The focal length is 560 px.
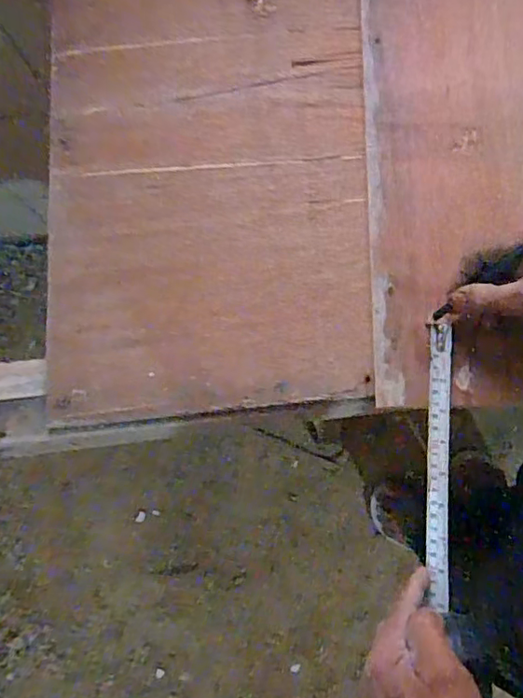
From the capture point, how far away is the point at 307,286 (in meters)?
0.504

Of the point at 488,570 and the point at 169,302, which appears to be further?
the point at 169,302

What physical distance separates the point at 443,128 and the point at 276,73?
0.174 meters

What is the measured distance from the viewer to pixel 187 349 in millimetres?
504

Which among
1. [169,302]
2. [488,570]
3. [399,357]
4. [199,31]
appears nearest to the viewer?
[488,570]

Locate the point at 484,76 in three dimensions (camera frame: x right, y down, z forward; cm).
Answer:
(22.5, -26.9, 53.2)

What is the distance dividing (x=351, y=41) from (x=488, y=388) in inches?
14.72

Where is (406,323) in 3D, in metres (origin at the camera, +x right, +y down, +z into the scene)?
(0.129, -0.022, 0.470)

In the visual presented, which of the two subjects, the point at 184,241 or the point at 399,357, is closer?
the point at 399,357

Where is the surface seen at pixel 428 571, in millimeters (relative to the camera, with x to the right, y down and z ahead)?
(137, 177, 428)

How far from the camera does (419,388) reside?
1.491 feet

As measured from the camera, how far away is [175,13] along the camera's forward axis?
58.2 centimetres

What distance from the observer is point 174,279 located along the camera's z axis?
0.520 meters

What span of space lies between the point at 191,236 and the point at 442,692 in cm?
40.6

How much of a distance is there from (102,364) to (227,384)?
0.111 m

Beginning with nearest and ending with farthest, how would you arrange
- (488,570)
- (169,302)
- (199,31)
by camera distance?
(488,570) → (169,302) → (199,31)

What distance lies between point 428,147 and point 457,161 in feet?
0.099

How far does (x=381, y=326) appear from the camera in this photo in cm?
47.5

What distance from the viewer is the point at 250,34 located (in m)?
0.583

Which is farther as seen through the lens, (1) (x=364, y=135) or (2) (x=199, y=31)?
(2) (x=199, y=31)

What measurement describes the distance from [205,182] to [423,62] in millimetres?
245

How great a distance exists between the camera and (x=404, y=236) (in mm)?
485

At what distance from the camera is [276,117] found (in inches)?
21.78
